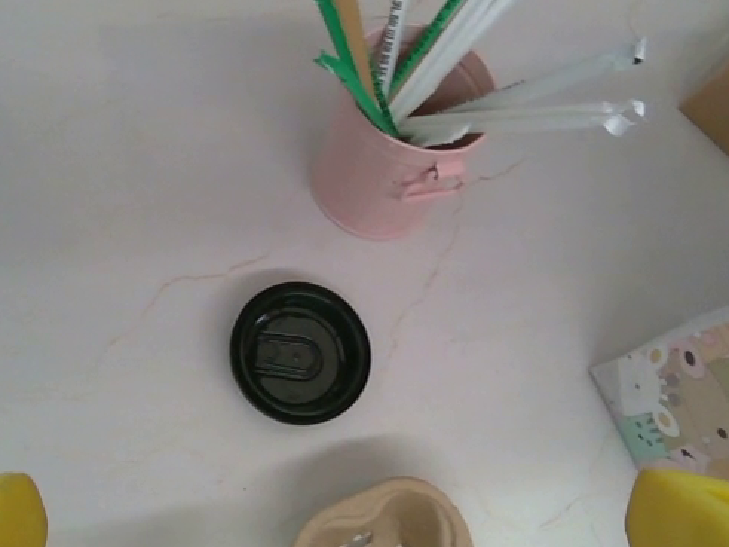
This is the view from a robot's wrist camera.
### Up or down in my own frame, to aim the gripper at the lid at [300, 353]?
down

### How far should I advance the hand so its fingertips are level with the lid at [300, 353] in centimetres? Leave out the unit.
25.0

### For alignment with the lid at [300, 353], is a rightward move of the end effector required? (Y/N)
N.

